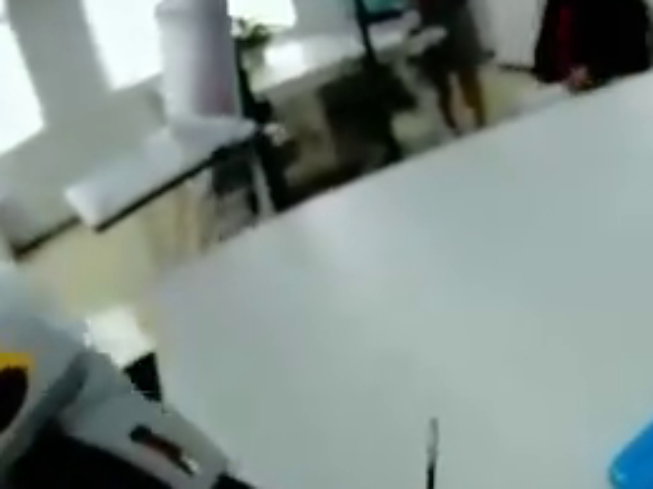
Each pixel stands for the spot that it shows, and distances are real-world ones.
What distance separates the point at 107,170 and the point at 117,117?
3.568 metres

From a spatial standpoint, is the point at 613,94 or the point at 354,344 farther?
the point at 613,94

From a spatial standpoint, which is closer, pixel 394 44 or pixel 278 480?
pixel 278 480

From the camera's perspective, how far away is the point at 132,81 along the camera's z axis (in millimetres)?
4033

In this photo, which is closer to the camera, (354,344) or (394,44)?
(354,344)

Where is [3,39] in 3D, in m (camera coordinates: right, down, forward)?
(-2.690, -1.650, 3.550)

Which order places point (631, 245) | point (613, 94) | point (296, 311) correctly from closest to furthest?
point (631, 245) < point (296, 311) < point (613, 94)

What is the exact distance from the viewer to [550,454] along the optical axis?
279 mm

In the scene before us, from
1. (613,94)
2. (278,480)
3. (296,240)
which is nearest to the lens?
(278,480)

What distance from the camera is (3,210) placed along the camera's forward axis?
400.7 centimetres

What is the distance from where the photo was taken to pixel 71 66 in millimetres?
3829

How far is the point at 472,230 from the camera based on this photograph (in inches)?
21.35

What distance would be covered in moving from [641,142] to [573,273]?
0.313 meters

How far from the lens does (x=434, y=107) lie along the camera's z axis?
232.8 centimetres

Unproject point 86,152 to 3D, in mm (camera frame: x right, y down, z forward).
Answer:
(-2013, -763, 4103)

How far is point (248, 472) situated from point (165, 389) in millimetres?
154

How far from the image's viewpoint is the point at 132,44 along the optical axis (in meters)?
3.917

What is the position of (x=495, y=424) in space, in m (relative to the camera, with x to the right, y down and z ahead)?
(0.105, 0.116, 0.315)

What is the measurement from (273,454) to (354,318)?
15.6 cm

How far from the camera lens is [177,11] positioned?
2.665 feet

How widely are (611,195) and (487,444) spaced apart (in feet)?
1.136

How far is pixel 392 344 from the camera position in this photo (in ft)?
1.393

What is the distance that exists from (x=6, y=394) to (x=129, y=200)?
0.585 metres
